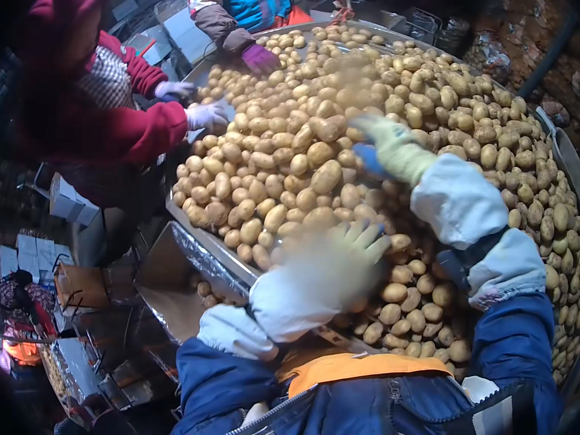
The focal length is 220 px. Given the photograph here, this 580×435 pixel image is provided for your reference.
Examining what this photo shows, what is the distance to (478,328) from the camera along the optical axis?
0.536ft

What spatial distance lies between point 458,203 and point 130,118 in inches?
26.51

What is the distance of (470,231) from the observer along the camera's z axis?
210 mm

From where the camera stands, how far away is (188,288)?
76.4 centimetres

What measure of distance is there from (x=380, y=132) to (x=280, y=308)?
30.3 centimetres

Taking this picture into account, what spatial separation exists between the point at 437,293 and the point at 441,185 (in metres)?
0.268

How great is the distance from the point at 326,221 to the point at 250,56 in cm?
60.5

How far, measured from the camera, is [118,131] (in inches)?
15.68

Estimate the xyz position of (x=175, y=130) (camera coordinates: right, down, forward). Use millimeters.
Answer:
(-317, -234, 518)

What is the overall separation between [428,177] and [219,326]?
1.194 ft

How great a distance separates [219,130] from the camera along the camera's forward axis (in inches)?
26.33

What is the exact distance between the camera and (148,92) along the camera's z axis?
0.628 metres

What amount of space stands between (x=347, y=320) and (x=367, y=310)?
47mm

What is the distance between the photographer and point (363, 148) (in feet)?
1.148

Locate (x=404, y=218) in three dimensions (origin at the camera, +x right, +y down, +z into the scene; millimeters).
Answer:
(252, 4, 445)

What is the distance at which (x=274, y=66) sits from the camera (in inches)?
24.66

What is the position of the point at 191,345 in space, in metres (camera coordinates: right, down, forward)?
(-0.144, 0.184, 0.259)

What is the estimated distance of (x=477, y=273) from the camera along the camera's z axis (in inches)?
7.89
